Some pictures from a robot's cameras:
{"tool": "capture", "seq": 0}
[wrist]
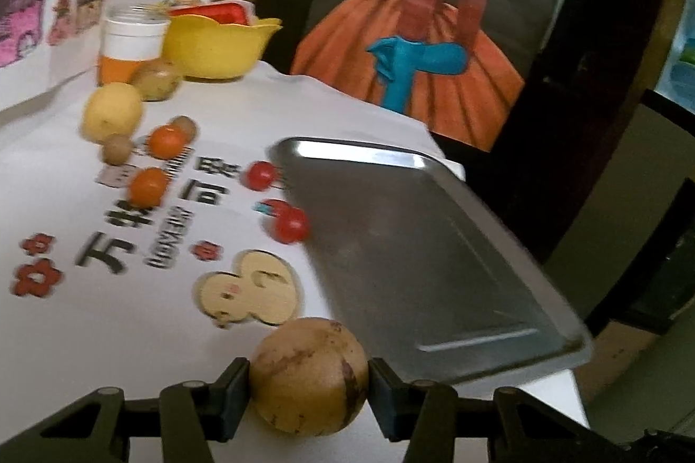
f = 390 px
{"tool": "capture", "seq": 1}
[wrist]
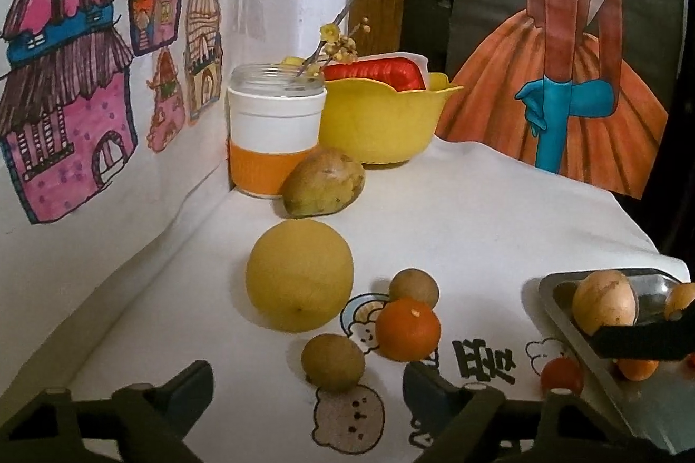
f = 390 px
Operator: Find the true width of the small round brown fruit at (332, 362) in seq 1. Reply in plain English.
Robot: Measured across, the small round brown fruit at (332, 362) in seq 1 comes to 2.9 centimeters.
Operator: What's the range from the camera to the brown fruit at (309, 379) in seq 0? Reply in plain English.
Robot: The distance between the camera and the brown fruit at (309, 379) in seq 0 comes out to 12.6 centimeters.
